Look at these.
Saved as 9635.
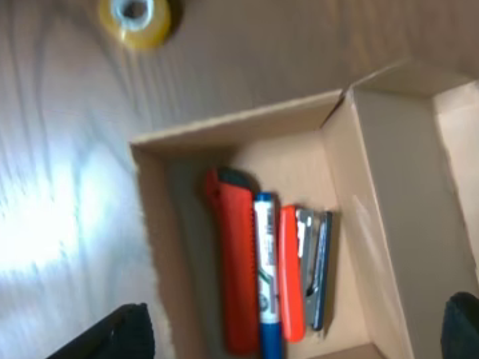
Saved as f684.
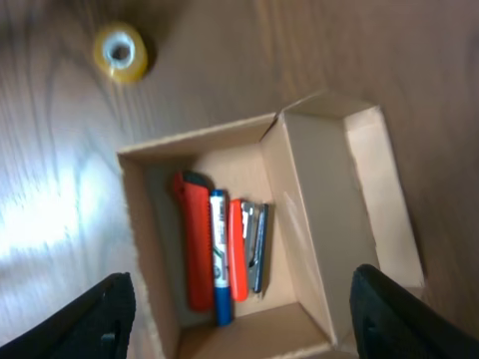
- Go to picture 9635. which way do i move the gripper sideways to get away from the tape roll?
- Right
